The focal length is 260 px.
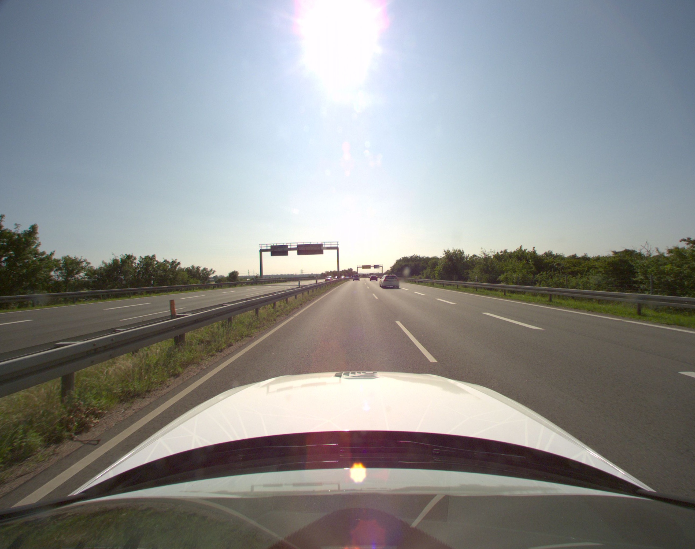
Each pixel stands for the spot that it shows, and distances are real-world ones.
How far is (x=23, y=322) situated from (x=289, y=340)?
12061mm

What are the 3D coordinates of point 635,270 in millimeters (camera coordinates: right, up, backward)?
(13479, 132, -12387)

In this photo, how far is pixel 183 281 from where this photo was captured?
35.4m

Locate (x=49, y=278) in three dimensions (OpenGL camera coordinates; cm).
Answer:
(-2278, -37, -1953)

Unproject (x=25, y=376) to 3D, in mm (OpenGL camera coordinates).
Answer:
(-3047, -955, -2428)

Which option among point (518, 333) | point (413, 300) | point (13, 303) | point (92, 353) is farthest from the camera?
point (13, 303)

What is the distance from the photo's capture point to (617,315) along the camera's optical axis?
921 cm

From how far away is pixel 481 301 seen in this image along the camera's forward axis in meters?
14.1

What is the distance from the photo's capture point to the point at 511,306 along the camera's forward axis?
1204 centimetres

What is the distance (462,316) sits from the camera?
924cm

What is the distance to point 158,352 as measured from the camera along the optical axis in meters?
4.67

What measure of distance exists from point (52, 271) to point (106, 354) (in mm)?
24988

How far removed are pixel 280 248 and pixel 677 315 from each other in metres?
50.7

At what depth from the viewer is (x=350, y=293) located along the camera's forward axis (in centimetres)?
2187

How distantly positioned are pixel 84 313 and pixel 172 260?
22.2 meters

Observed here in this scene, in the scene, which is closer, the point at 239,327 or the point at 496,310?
the point at 239,327

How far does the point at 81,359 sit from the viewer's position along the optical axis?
292 centimetres

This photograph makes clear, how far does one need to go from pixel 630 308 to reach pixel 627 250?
19.6 ft

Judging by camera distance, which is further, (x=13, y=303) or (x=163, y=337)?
(x=13, y=303)

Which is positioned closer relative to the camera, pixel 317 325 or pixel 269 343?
pixel 269 343

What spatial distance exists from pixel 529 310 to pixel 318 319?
8.72 metres

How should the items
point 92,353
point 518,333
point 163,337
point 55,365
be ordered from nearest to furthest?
point 55,365
point 92,353
point 163,337
point 518,333

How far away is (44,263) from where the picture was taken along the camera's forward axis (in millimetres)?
17336
